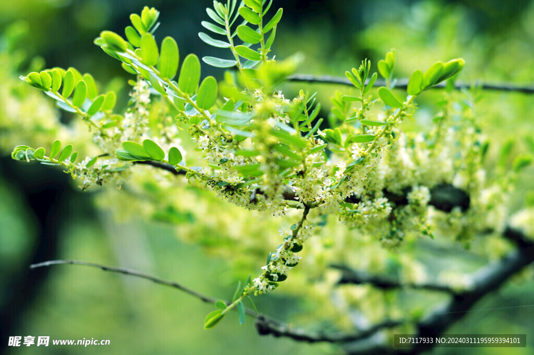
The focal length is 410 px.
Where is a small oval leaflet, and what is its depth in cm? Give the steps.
Position in the image: (190, 74)
Edge pixels: (186, 93), (193, 54)
Apparent span = sqrt((193 - 186)**2 + (93 - 54)**2) = 40 px
True span ~ 1.3 cm
Distance = focal length * true span / apparent span = 410 * 1.3 / 40 = 13.3 cm
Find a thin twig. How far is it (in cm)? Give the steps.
Position in the image: (128, 272)
Edge pixels: (31, 265), (217, 298)
Apparent span = sqrt((217 - 31)**2 + (298 - 265)**2) = 189 px
True span ~ 8.4 cm
Distance = focal length * true span / apparent span = 410 * 8.4 / 189 = 18.2 cm
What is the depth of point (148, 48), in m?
0.123
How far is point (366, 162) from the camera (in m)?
0.141
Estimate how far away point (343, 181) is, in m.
0.142
